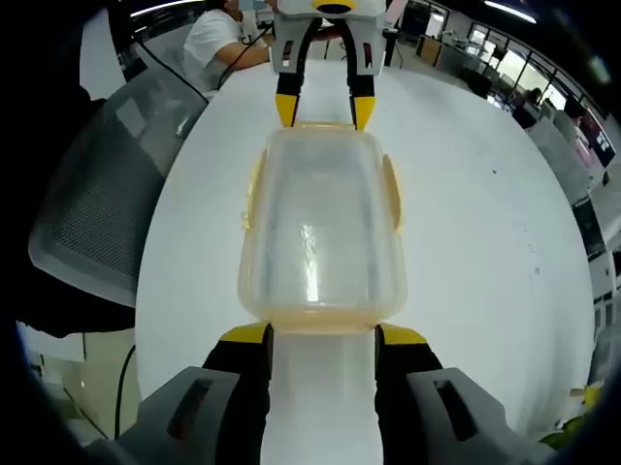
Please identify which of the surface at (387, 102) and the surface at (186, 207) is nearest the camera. the surface at (186, 207)
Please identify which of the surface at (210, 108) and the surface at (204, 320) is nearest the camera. the surface at (204, 320)
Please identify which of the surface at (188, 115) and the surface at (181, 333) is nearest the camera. the surface at (181, 333)
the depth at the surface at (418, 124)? 32.2 centimeters
